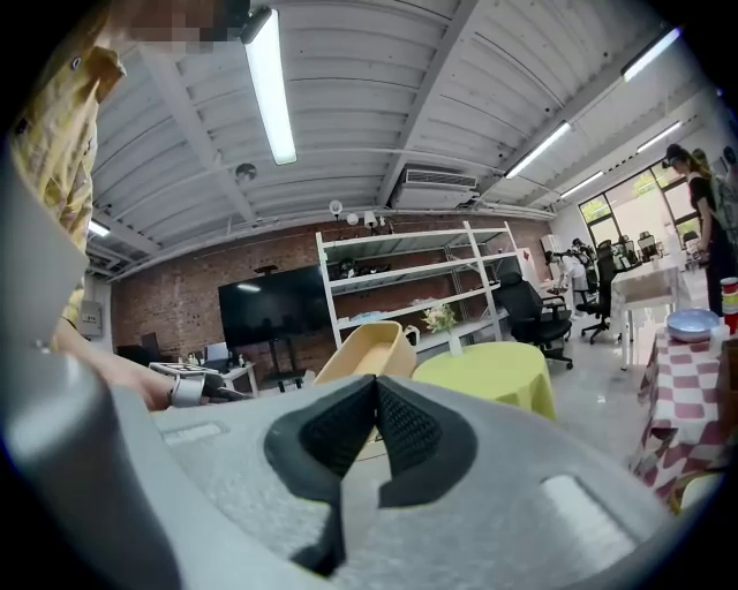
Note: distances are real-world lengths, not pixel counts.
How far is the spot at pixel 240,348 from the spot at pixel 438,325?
2.52 m

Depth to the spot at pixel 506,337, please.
2.47 m

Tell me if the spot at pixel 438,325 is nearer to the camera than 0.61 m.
no

